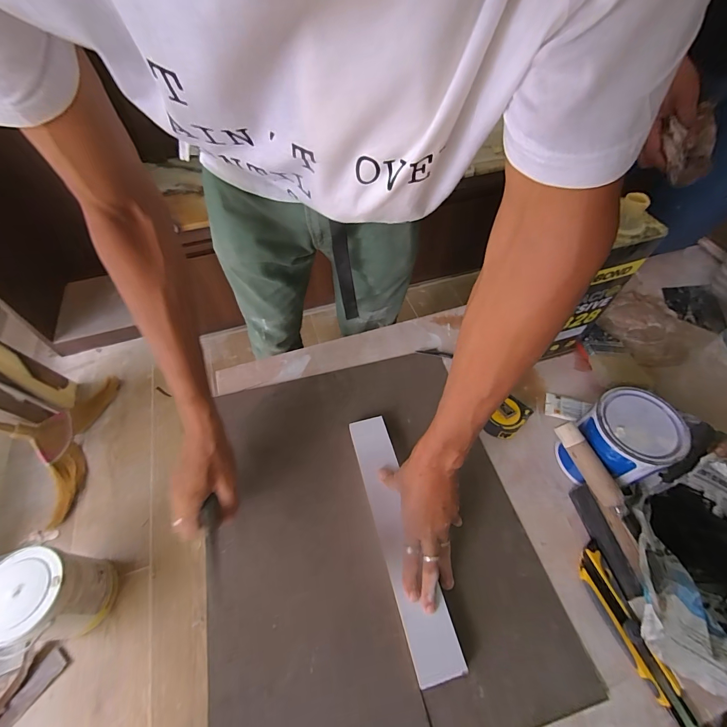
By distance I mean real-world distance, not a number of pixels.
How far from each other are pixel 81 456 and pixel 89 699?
23.96 inches

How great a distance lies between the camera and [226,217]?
0.511 meters

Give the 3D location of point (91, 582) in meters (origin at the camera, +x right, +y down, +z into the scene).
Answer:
(-0.630, 0.507, 0.823)

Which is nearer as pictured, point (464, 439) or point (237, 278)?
point (464, 439)

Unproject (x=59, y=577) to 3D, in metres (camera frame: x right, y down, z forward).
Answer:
(-0.639, 0.451, 0.747)

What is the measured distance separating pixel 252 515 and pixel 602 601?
449 millimetres

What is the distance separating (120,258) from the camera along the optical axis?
0.348 meters

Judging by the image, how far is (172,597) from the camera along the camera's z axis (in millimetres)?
890

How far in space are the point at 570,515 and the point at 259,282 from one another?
23.09 inches

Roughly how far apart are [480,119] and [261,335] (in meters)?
0.602

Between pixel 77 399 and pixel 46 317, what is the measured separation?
0.327 meters

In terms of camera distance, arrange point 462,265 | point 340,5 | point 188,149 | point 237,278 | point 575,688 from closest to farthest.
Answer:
point 340,5 → point 575,688 → point 188,149 → point 237,278 → point 462,265

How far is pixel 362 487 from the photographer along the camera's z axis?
0.503 metres

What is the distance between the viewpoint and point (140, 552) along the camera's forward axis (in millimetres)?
946

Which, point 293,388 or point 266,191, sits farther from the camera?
point 293,388

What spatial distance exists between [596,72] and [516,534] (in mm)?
486

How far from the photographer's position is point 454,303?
1460 mm

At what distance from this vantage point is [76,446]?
43.61 inches

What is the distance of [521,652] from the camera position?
40.4 centimetres

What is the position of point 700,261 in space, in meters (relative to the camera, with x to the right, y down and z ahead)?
(0.761, -0.231, 0.800)

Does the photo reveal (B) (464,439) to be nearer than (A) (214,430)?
Yes

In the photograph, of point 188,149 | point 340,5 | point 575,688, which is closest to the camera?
point 340,5

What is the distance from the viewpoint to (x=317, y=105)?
193 millimetres
